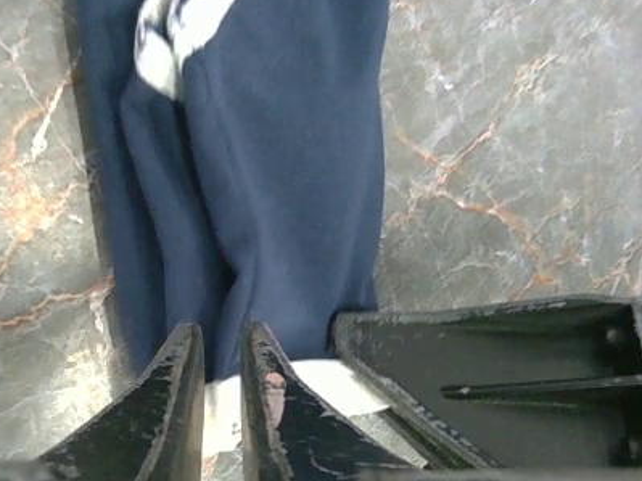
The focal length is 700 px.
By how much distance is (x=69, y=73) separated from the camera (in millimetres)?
159

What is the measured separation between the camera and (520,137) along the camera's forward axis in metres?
0.27

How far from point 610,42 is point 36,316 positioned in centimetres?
25.6

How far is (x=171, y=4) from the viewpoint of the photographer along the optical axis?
167 millimetres

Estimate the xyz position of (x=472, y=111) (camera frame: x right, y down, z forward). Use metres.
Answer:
(0.052, -0.045, 0.253)

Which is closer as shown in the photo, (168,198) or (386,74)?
(168,198)

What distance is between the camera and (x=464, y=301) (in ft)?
0.86

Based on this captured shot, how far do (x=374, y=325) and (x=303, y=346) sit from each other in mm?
21

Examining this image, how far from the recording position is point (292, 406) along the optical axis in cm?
9.8

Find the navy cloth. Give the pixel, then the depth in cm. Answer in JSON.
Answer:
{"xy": [263, 106], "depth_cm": 18.5}

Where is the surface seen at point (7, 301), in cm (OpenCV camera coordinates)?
(-7.3, 1.4, 15.4)

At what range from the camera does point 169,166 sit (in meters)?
0.17

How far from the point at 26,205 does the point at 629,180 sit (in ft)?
0.87

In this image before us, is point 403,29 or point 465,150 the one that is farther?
point 465,150

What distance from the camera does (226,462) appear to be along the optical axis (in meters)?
0.20

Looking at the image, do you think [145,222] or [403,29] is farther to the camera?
[403,29]

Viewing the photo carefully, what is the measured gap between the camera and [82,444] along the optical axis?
0.268ft

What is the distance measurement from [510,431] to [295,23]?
122 mm
